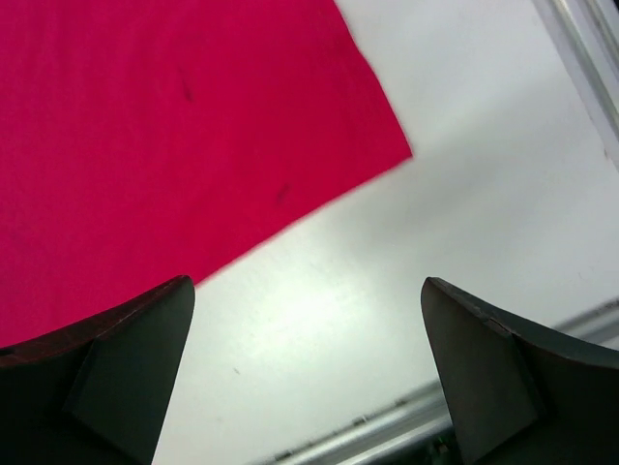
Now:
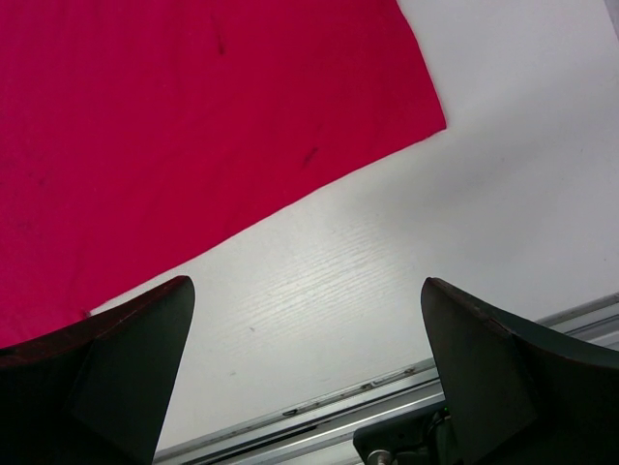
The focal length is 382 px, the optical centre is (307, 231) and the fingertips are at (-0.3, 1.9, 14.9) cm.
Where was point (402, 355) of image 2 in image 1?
[392, 387]
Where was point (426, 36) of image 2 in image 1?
[387, 75]
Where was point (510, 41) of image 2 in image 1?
[465, 72]
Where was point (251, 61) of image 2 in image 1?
[219, 107]
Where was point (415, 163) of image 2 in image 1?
[385, 190]
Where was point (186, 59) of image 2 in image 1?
[155, 109]
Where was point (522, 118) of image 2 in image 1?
[485, 141]
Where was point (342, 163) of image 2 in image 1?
[314, 197]
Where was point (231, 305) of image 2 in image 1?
[214, 348]
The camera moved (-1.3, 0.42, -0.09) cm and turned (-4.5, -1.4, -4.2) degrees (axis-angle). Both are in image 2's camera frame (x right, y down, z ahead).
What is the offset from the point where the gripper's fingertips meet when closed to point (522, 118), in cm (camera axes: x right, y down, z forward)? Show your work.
In image 1: (485, 141)
Lens distortion: small, but the parallax is too slight for a reliable depth
Depth ≈ 29.3 cm
Right of the camera ≈ 16.7 cm
Down from the camera ≈ -8.7 cm
Offset = (right, down, depth) - fingertips = (16.7, -8.7, 29.3) - (-0.3, 1.9, 14.9) = (17.0, -10.6, 14.4) cm
If I closed now, would that point be between the fingertips? no
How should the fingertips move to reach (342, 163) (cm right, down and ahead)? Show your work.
In image 1: (314, 197)
Lens distortion: small
Without the rotation = (314, 197) rotated by (4.5, 1.4, 4.2) degrees = (327, 167)
Parallax in x = 327 - 342 = -15 px
Pixels from centre = 327 - 307 = 20 px
Depth = (focal length · move right - pixels from centre · move ahead) / parallax = (382 · (-1.3) - 20 · (-0.09)) / (-15) = (-496.6 - (-1.8)) / (-15) = -494.8 / (-15) = 33.0 cm
Right of the camera = (x - centre x) · depth / focal length = (342 - 307) · 33.0 / 382 = 3.0 cm
Down from the camera = (y - centre y) · depth / focal length = (163 - 231) · 33.0 / 382 = -5.9 cm
Offset = (right, down, depth) - fingertips = (3.0, -5.9, 33.0) - (-0.3, 1.9, 14.9) = (3.3, -7.8, 18.1) cm
If I closed now, would that point be between the fingertips? no
